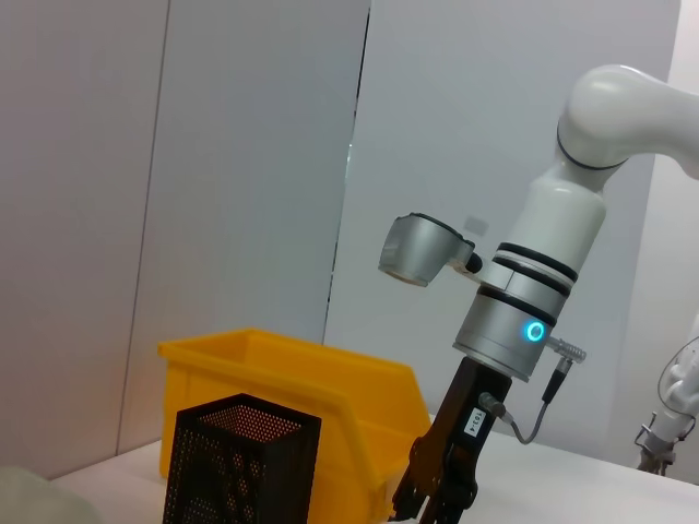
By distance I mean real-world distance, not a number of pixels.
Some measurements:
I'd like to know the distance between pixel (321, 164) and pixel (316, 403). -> Close to 467 millimeters.
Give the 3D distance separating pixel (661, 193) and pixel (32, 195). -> I'd say 2245 millimeters.
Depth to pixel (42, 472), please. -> Pixel (42, 472) sits about 549 millimeters away.
